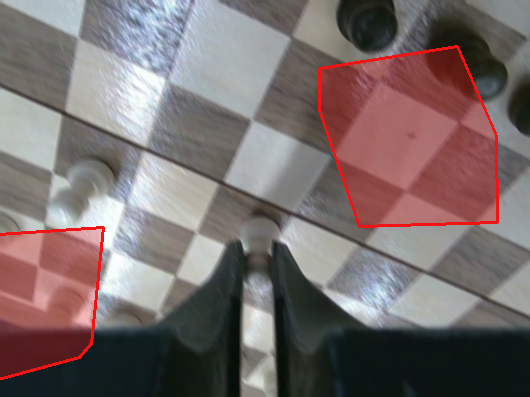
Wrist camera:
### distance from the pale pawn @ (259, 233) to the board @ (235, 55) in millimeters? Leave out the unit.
65

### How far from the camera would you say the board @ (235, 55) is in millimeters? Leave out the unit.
128

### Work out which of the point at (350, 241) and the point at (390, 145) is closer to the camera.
point at (390, 145)

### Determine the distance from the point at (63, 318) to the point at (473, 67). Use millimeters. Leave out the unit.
195

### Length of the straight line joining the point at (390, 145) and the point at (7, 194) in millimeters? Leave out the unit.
154

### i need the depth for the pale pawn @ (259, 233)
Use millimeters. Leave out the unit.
156

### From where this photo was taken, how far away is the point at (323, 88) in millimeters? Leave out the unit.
131

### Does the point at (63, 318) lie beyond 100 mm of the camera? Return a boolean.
True

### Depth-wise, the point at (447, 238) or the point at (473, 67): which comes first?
point at (473, 67)

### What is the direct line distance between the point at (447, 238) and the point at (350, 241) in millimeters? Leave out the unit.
37

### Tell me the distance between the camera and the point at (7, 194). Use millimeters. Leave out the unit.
169

